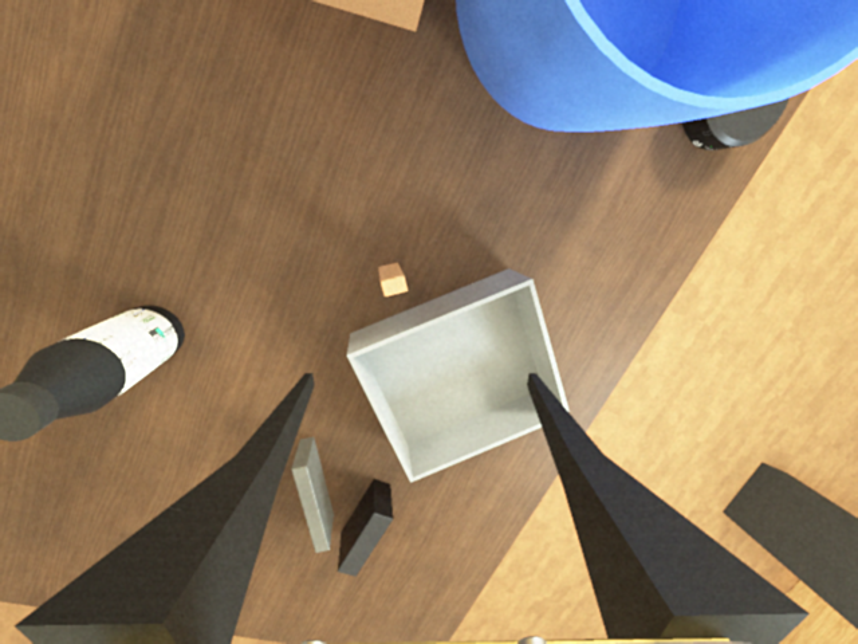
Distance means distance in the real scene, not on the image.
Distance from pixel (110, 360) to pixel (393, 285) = 0.199 meters
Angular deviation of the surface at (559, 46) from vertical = 2°
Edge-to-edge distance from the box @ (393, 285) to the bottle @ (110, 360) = 0.188 meters
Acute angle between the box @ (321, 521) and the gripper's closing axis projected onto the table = 83°
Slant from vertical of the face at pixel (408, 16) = 0°
